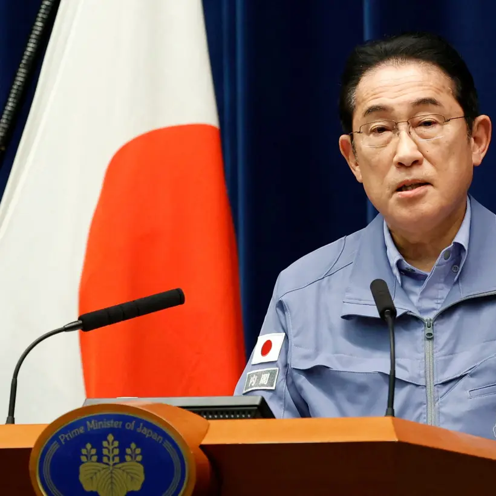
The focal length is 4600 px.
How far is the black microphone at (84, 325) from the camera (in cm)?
499.7
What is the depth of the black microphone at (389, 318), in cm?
492.6
